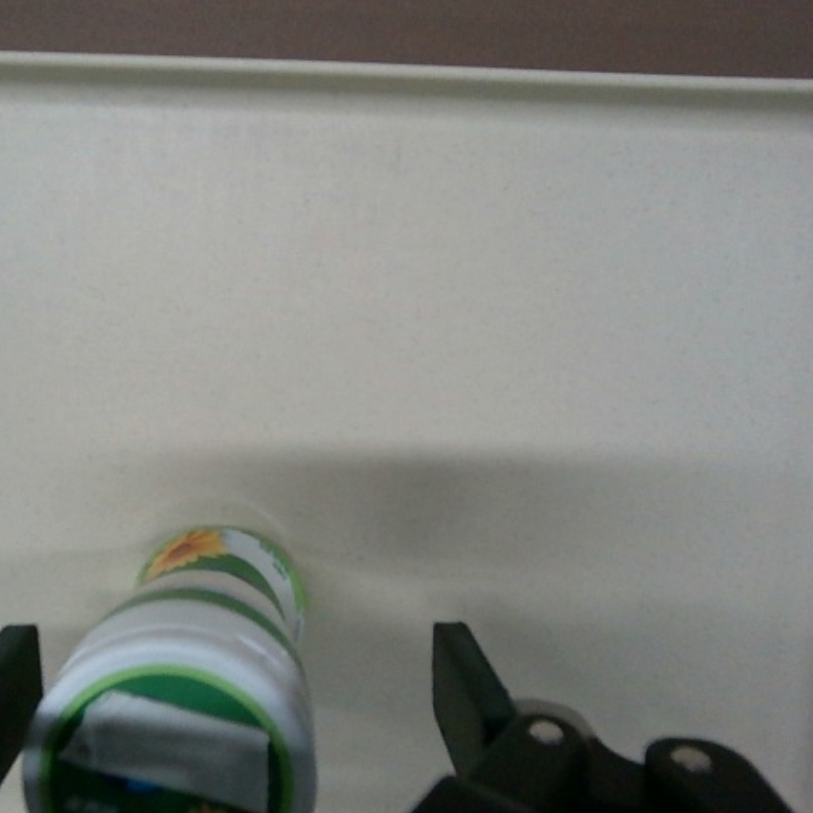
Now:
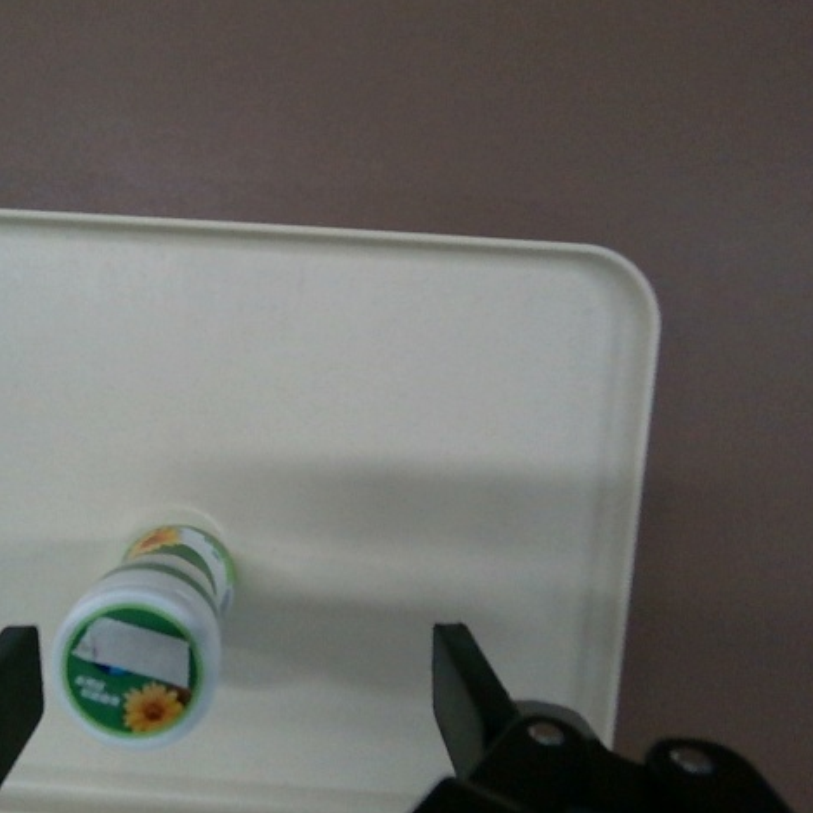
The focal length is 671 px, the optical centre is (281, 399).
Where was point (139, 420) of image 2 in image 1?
[159, 370]
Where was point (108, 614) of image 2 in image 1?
[121, 685]
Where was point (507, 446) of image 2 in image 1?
[704, 397]
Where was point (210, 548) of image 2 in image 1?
[270, 559]
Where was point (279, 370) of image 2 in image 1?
[367, 291]
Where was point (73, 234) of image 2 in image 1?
[56, 96]
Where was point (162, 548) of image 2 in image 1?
[200, 561]
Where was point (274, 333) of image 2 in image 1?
[358, 236]
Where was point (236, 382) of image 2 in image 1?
[302, 310]
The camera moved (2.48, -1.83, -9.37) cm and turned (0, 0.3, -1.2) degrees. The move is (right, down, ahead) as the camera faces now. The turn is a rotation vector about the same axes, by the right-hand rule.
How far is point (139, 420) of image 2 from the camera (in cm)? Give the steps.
Same point in image 1: (159, 370)
Lens distortion: small
With the camera's turn undone = (159, 370) rotated by (0, -0.3, 1.2) degrees = (156, 367)
Disparity in y = 367 - 420 = -53 px
Pixels from centre = 367 - 399 = -32 px
Depth = (focal length * move down - pixels from centre * move ahead) / disparity = (671 * (-1.83) - (-32) * (-9.37)) / (-53) = (-1227.93 - 299.84) / (-53) = -1527.77 / (-53) = 28.8 cm
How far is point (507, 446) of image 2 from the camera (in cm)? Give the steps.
Same point in image 1: (704, 397)
Lens distortion: small
With the camera's turn undone = (704, 397) rotated by (0, -0.3, 1.2) degrees = (699, 406)
Disparity in x = 699 - 507 = 192 px
Pixels from centre = 699 - 281 = 418 px
Depth = (focal length * move right - pixels from centre * move ahead) / disparity = (671 * 2.48 - 418 * (-9.37)) / 192 = (1664.08 - (-3916.66)) / 192 = 5580.74 / 192 = 29.1 cm
